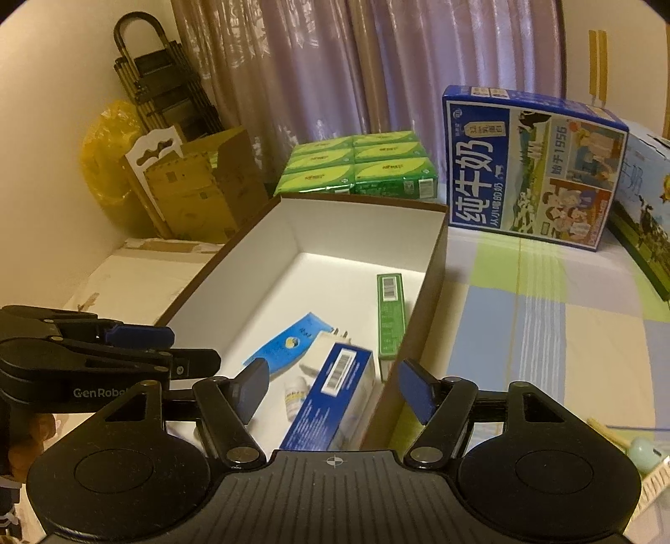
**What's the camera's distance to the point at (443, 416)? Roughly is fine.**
7 cm

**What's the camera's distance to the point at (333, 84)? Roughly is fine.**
113 cm

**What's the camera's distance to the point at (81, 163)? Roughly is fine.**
95 cm

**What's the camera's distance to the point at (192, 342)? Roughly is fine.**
33 cm

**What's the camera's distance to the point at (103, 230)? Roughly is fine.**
118 cm

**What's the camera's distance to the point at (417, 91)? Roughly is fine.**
104 cm

